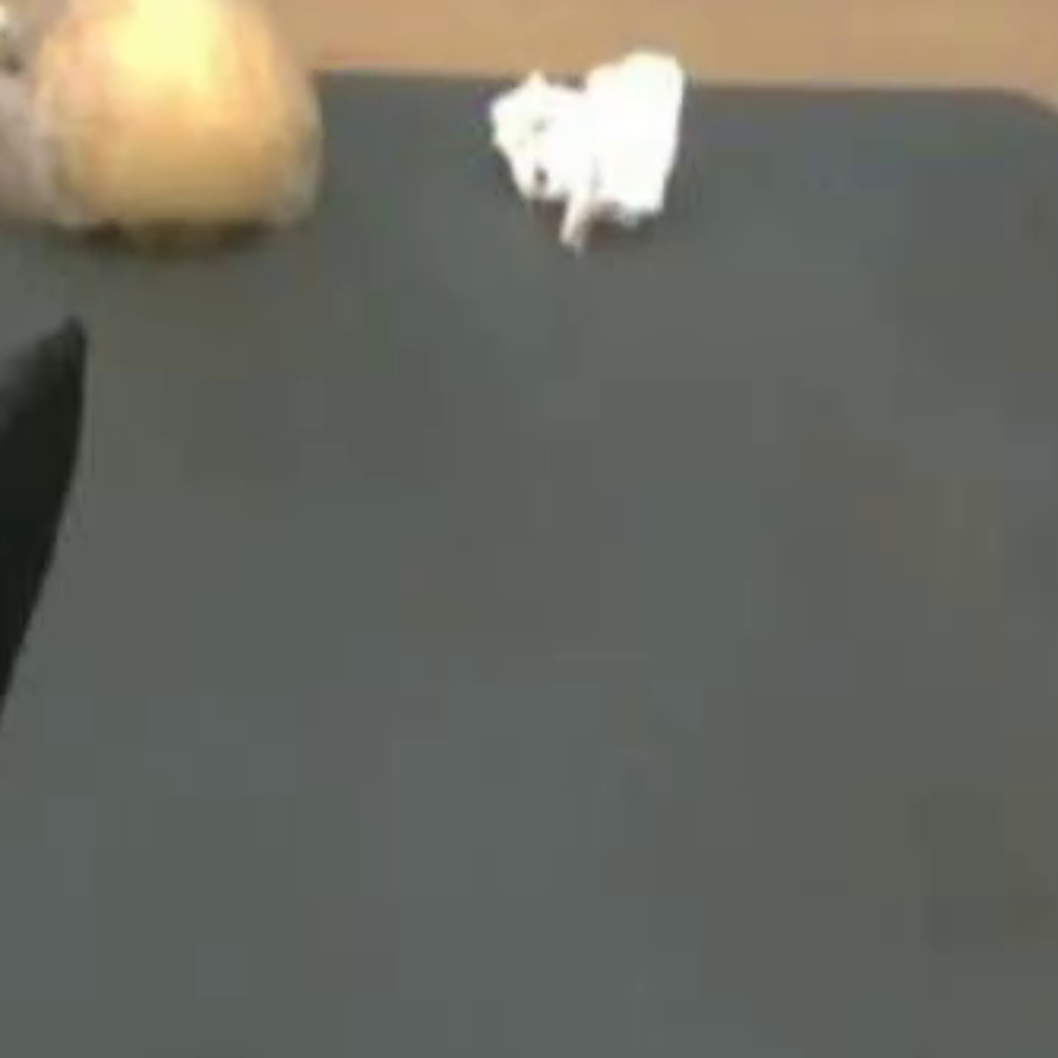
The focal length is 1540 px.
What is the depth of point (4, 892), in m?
0.238
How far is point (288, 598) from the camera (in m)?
0.307
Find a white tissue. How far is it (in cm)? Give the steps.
Location: (585, 143)
Opposite edges: (512, 178), (680, 113)
Size in pixels = √((680 − 512)² + (178 − 113)²) = 180 px
Physical size ≈ 5.5 cm
Distance = focal length × physical size ÷ size in pixels = 1540 × 5.5 ÷ 180 = 47.1 cm
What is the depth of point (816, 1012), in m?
0.238
